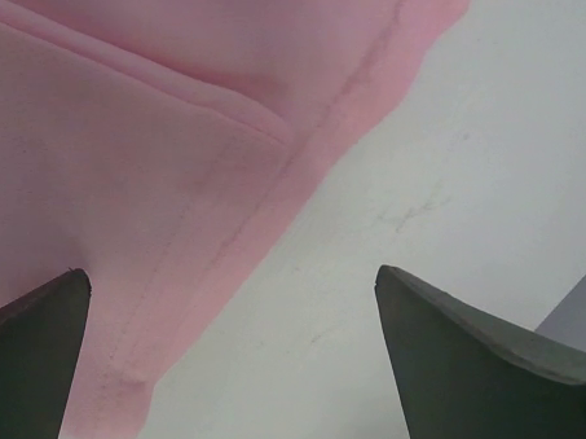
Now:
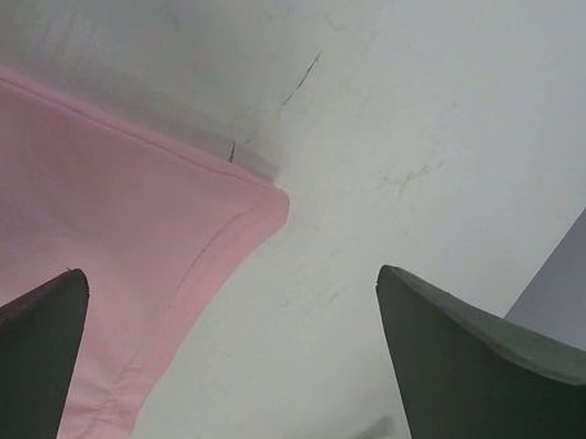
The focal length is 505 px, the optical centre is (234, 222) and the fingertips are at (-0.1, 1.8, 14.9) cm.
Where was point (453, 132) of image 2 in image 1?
[464, 167]
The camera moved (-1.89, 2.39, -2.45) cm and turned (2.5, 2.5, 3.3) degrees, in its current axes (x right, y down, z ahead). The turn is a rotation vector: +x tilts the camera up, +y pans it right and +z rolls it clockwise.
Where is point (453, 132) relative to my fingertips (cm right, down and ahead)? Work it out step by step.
Match in image 1: (464, 167)
Lens distortion: small
With the camera's turn undone = (464, 167) rotated by (-2.5, -2.5, -3.3) degrees = (434, 178)
Shift in y = 178 - 132 = 46 px
Pixels from centre = 178 - 222 = -44 px
Depth = (focal length * move down - pixels from centre * move ahead) / shift = (505 * 2.39 - (-44) * (-2.45)) / 46 = (1206.95 - 107.8) / 46 = 1099.15 / 46 = 23.9 cm
Right of the camera = (x - centre x) * depth / focal length = (453 - 234) * 23.9 / 505 = 10.4 cm
Down from the camera = (y - centre y) * depth / focal length = (132 - 222) * 23.9 / 505 = -4.3 cm
Offset = (right, down, depth) - fingertips = (10.4, -4.3, 23.9) - (-0.1, 1.8, 14.9) = (10.5, -6.1, 9.0) cm
Between the fingers? no
